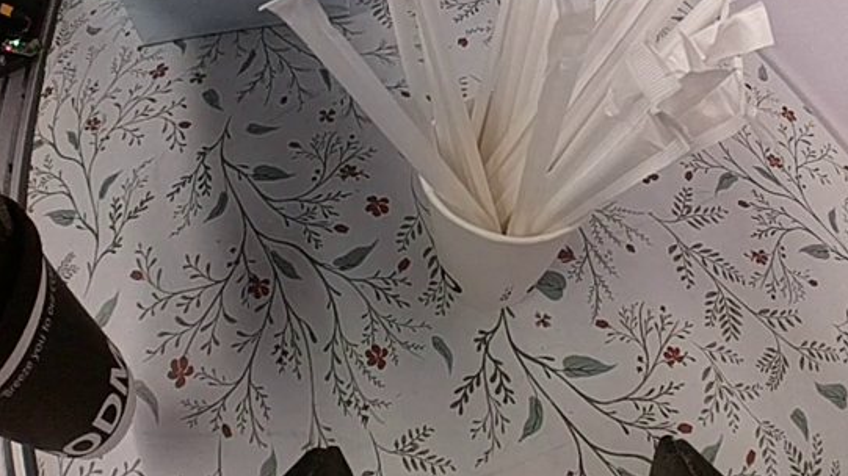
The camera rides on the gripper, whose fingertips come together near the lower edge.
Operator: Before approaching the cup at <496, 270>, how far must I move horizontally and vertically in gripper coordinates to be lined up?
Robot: To center the cup at <496, 270> on the tool axis, the gripper moves 2 millimeters to the right and 53 millimeters down.
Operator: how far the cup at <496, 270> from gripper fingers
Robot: The fingertips are 164 millimeters from the cup at <496, 270>.
